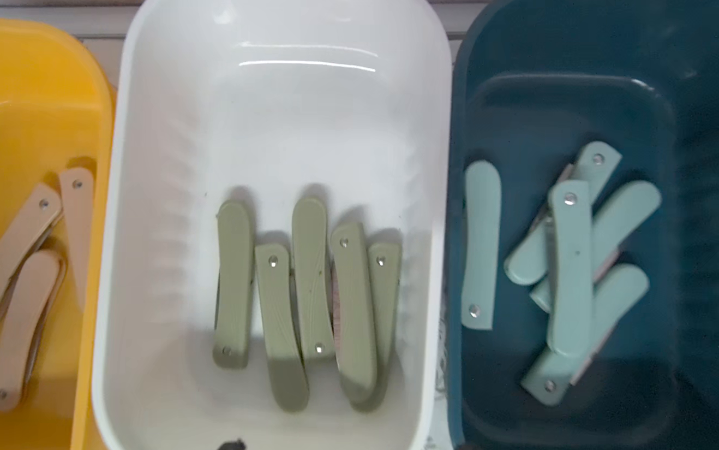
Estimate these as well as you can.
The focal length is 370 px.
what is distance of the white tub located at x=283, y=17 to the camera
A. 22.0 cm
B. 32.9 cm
A. 22.0 cm
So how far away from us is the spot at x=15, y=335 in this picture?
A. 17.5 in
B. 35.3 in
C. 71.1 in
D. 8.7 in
D. 8.7 in
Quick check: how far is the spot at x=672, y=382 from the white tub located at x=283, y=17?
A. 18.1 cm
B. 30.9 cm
B. 30.9 cm
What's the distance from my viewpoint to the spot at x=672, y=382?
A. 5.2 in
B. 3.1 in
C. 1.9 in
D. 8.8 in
D. 8.8 in
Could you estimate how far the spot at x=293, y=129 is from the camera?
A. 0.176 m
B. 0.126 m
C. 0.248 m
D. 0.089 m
C. 0.248 m
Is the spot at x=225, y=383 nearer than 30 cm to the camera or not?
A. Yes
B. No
A. Yes
